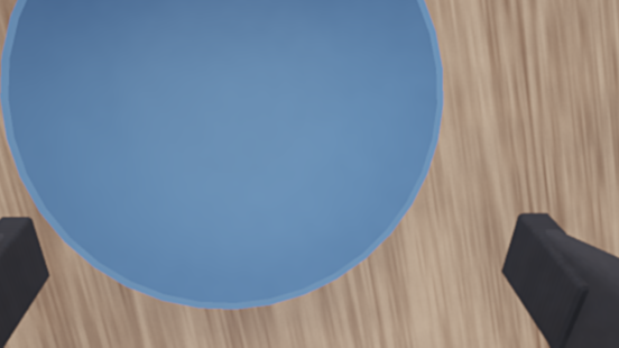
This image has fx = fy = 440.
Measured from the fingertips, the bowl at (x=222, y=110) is fourteen centimetres away.
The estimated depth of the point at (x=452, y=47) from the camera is twenty-five centimetres.
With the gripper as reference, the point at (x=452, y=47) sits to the right.
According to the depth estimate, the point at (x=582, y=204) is twenty-seven centimetres from the camera.
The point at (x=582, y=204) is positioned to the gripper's right.
